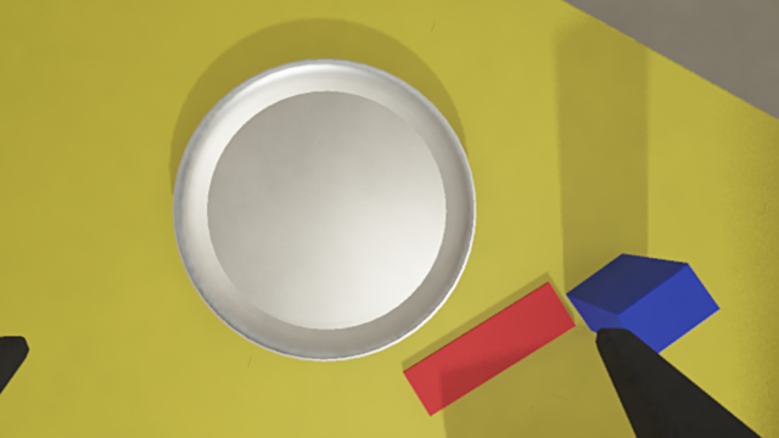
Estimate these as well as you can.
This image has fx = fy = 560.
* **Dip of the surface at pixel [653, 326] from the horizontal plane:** 0°
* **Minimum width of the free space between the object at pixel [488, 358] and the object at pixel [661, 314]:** 0.5cm
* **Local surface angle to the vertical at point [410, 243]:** 90°
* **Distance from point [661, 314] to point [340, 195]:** 18.3cm
